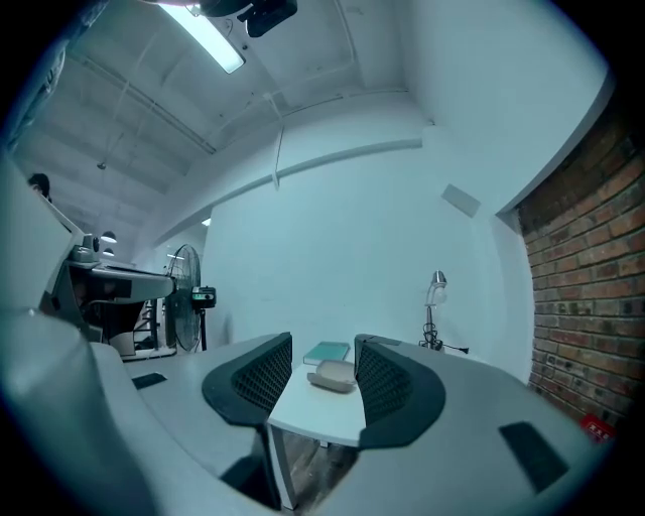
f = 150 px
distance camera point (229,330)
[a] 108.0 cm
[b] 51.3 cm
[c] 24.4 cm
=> a
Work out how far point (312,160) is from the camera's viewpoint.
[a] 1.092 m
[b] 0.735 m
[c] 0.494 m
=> a
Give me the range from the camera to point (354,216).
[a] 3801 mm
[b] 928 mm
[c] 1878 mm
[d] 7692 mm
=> b
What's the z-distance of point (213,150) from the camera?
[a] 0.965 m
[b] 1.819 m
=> b
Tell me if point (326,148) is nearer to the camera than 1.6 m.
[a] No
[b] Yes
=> b
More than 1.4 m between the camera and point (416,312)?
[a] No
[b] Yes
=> a
